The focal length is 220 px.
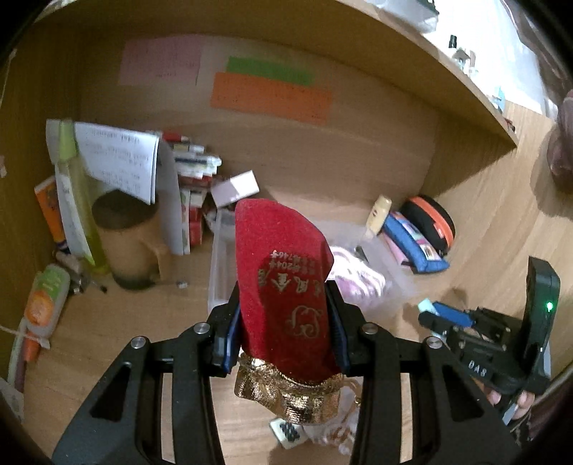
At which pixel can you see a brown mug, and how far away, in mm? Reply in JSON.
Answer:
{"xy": [128, 240], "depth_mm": 190}

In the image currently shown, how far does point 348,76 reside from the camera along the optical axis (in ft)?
1.029

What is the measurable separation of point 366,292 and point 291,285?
0.783ft

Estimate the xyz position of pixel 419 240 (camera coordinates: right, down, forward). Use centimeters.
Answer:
(27.8, 1.8, 39.9)

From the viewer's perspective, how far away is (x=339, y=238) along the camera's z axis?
14.39 inches

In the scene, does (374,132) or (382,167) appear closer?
(374,132)

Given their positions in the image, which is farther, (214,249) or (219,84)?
(219,84)

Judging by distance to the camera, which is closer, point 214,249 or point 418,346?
point 418,346

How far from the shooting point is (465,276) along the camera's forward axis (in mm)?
357

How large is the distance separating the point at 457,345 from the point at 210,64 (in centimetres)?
47.1

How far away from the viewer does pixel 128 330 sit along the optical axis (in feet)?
0.622

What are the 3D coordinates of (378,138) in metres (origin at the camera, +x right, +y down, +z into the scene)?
(0.191, -0.195, 0.400)

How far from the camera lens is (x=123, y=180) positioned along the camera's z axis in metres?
0.177

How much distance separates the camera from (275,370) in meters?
0.075

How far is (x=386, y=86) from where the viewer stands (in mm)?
334

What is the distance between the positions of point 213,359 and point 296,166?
380 millimetres

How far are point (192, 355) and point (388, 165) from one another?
502 millimetres

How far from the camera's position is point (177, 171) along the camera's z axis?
0.789ft
